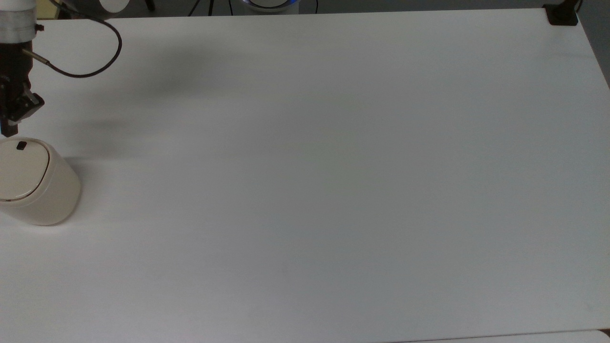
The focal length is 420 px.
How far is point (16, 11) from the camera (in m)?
0.58
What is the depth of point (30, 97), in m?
0.66
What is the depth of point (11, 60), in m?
0.62
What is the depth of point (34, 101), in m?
0.66
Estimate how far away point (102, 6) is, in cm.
60.1
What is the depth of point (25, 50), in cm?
63.0
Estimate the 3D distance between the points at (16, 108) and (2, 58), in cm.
11.1
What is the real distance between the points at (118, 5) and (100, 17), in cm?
3.5
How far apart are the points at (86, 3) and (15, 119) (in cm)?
23.6
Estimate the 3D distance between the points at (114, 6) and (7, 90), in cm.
21.9
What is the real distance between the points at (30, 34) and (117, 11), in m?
0.13
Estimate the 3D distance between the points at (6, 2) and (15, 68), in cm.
10.1
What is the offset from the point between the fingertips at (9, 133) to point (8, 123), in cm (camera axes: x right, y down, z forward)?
1.3, -1.4, -2.0
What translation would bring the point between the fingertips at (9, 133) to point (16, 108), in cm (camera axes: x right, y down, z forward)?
2.9, -3.8, -2.4
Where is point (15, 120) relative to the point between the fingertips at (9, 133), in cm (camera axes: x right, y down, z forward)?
3.7, -1.7, -3.9
